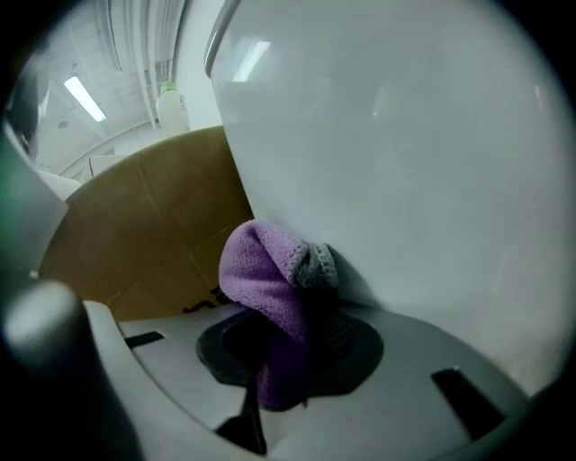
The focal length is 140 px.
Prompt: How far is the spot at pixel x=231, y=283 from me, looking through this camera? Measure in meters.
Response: 0.088 m

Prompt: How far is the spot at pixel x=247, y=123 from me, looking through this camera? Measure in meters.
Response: 0.083 m

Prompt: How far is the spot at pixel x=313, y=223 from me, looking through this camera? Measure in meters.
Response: 0.081 m

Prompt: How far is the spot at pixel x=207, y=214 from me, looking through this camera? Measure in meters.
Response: 0.152 m

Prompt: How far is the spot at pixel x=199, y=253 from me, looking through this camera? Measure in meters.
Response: 0.153 m

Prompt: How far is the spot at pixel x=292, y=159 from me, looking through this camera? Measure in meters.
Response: 0.070 m

